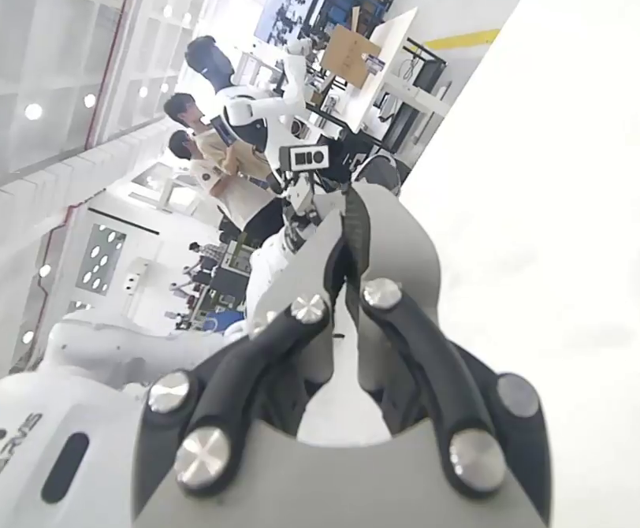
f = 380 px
1. Along the viewing direction, how far away is the spot at [109, 46]?
519.3 centimetres
2. the depth at the spot at [106, 364]?
59.1 centimetres
3. Is the spot at [612, 218] more than 66 centimetres from where the picture was taken?
No
4. Give the depth of the spot at [554, 348] relative to the camera.
32.9 centimetres
5. The spot at [109, 46] from the spot at [106, 364], distance?
638.5 centimetres
6. How far does the spot at [104, 192] lie from the point of view of this shot?
556.4 centimetres
7. Estimate the distance between the camera and the spot at [159, 194].
579.9 centimetres
8. I need the actual distance from the spot at [554, 348] to the spot at [104, 192], not the on-screen one.
637.2 centimetres
